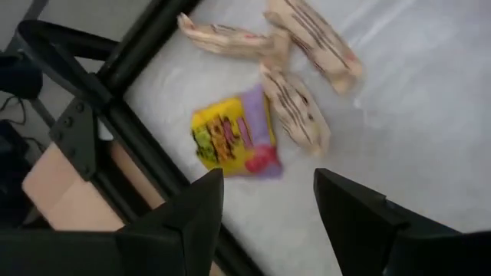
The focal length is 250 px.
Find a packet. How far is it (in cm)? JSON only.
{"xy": [232, 134], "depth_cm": 17.8}
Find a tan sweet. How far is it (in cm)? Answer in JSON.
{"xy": [290, 14], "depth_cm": 15.8}
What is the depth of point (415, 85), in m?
0.161
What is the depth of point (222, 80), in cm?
19.3
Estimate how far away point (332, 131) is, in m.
0.181
